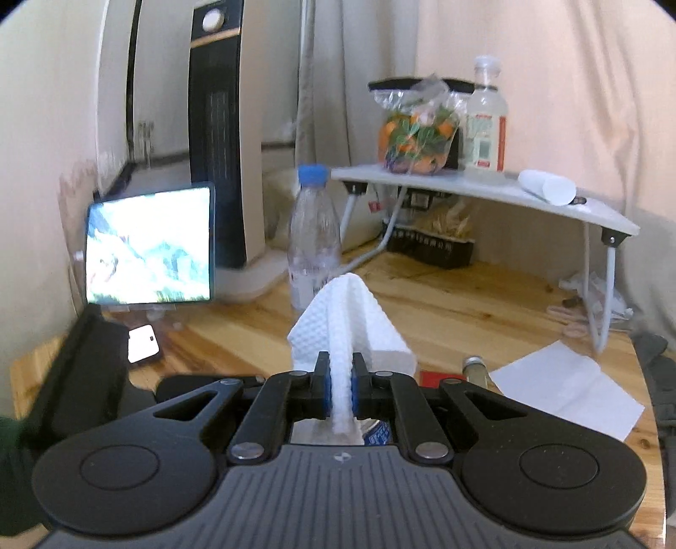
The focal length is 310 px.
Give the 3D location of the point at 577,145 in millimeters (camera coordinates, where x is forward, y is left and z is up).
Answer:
(449, -482, 285)

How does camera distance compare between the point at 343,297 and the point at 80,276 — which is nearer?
the point at 343,297

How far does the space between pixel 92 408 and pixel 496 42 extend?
79.8 centimetres

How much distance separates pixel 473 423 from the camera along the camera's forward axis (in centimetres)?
6.3

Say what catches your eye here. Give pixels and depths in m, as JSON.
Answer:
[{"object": "bottle", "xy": [486, 127], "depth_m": 0.358}, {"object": "phone", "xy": [144, 338], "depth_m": 0.386}, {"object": "paper sheet", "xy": [566, 393], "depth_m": 0.301}, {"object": "snack bag", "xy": [416, 139], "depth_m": 0.412}, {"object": "small white folding shelf", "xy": [486, 190], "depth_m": 0.348}, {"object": "folded white paper towel", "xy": [349, 325], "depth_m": 0.128}]

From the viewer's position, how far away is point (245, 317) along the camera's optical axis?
0.467 meters

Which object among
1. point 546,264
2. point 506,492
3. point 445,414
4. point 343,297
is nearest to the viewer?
point 506,492

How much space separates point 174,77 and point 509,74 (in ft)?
2.230

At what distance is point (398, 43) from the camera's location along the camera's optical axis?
558 mm

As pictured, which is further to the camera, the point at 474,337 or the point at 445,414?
the point at 474,337

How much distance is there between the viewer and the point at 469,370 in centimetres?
32.7

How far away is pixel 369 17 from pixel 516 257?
658 millimetres

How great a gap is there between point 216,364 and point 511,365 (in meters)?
0.384

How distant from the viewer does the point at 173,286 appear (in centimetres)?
40.8

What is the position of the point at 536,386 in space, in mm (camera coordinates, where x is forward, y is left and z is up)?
(321, -246, -125)

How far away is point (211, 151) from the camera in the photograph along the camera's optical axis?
473 mm

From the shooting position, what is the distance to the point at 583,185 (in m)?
0.472

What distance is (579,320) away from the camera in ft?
1.468
